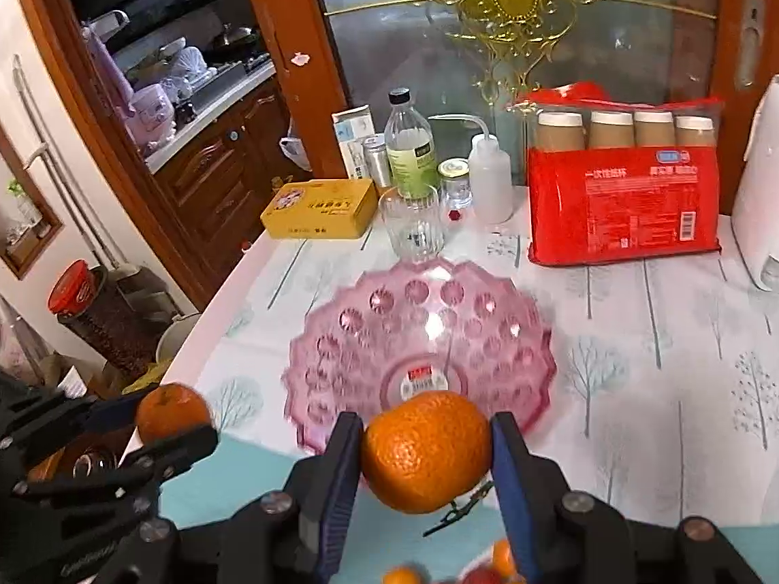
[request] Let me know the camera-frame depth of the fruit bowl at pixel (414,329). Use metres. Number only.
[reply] 0.500
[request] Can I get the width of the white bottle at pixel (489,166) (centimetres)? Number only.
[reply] 6.2
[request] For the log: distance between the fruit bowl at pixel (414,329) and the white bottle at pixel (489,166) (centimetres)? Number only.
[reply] 25.3
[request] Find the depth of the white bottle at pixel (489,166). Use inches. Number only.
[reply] 21.8
